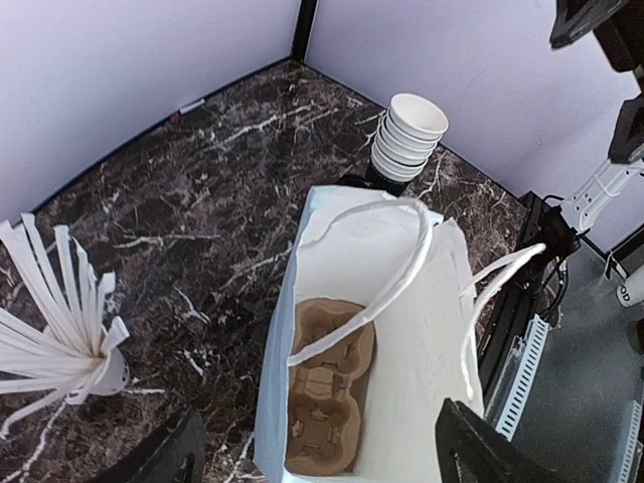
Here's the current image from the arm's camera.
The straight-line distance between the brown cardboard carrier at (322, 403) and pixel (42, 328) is 40.0 cm.
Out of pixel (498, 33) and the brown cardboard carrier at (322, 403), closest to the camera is the brown cardboard carrier at (322, 403).
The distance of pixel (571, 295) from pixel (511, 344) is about 23.5 cm.
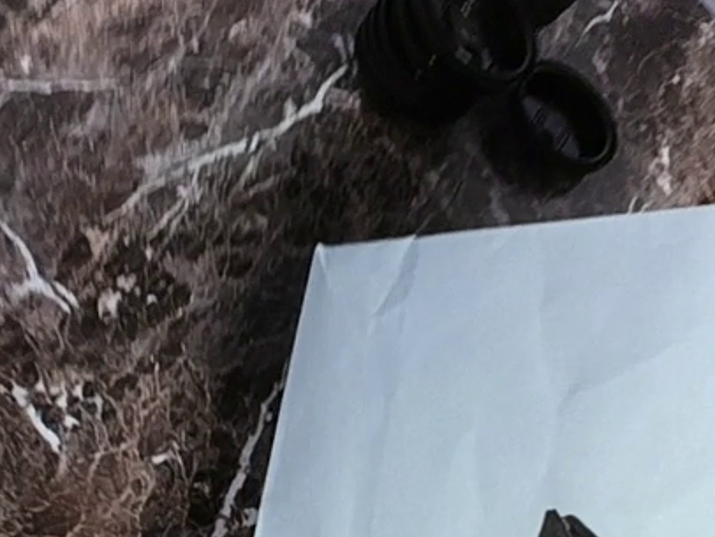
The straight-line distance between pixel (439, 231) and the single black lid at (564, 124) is 13.7 cm.
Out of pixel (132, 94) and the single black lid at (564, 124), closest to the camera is pixel (132, 94).
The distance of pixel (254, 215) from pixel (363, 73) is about 11.5 cm.
